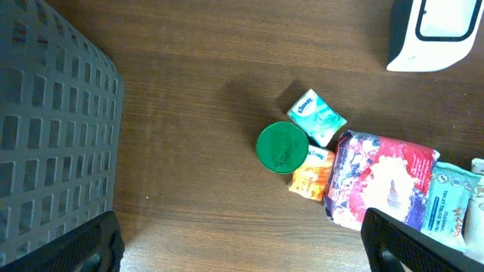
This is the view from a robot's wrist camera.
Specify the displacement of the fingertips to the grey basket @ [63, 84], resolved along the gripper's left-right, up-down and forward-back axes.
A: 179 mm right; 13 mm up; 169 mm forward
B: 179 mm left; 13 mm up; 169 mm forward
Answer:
B
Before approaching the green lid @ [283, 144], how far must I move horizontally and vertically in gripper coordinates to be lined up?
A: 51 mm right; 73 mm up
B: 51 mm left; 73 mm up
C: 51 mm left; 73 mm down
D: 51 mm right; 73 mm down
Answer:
D
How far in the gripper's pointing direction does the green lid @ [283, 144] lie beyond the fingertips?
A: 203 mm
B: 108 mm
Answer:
A
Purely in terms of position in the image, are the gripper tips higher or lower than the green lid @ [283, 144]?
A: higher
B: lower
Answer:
B
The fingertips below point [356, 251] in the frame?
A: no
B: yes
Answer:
A
